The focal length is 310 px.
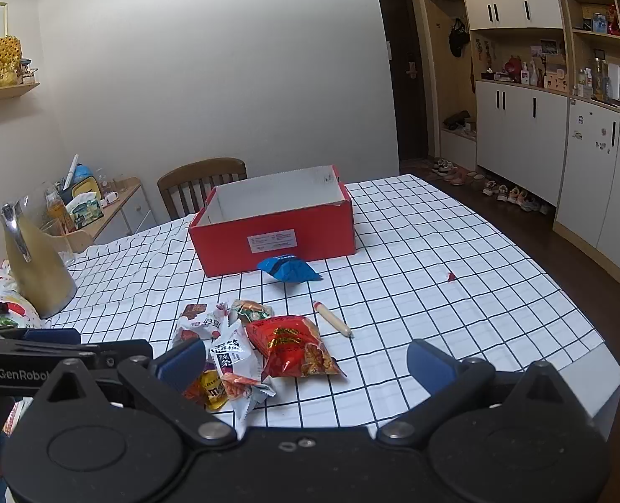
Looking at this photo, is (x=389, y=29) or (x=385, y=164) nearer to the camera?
(x=385, y=164)

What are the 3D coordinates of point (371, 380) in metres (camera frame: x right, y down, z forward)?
(0.069, 0.142, 0.319)

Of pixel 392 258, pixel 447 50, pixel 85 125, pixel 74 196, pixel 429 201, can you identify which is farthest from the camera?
pixel 447 50

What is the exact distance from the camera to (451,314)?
0.381m

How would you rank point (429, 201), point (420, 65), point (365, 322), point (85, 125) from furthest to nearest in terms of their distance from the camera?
1. point (420, 65)
2. point (85, 125)
3. point (429, 201)
4. point (365, 322)

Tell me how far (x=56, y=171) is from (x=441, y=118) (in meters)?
3.191

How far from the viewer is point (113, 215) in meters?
0.966

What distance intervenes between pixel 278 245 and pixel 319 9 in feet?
3.922

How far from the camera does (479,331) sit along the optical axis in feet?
1.130

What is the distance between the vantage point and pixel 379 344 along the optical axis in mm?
363

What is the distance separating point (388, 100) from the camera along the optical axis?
1335mm

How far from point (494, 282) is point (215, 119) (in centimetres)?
124.7

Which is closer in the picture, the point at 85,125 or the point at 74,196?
the point at 74,196

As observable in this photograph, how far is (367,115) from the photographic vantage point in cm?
135.8

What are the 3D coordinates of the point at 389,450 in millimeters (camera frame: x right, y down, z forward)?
(15, 38, 49)

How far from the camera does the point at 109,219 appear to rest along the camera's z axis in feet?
3.043

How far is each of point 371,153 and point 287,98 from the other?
0.486 meters

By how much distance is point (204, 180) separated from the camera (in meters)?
1.351

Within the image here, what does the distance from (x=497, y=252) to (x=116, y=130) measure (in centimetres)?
149.3

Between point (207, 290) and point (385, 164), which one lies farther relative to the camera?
point (385, 164)

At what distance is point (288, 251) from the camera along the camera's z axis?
0.524 meters

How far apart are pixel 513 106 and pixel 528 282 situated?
208.1 centimetres

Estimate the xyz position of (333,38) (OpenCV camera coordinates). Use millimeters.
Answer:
(106, -948, 1147)
